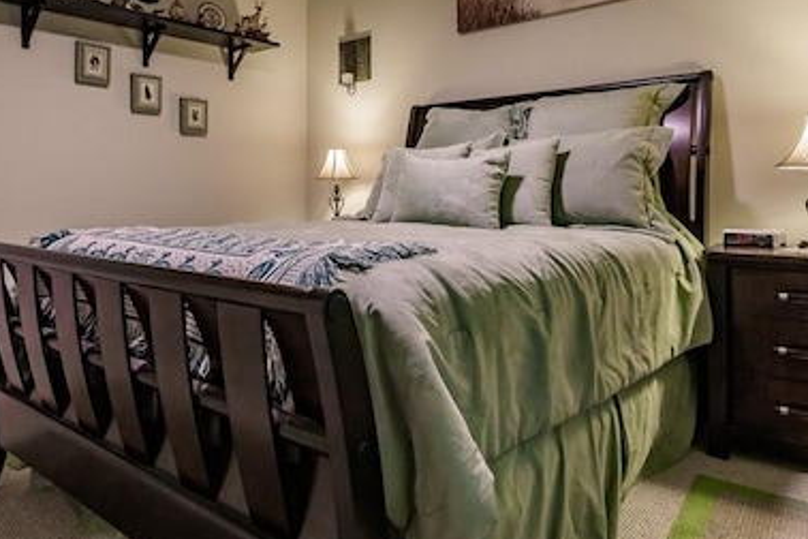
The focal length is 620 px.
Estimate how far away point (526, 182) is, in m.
2.45
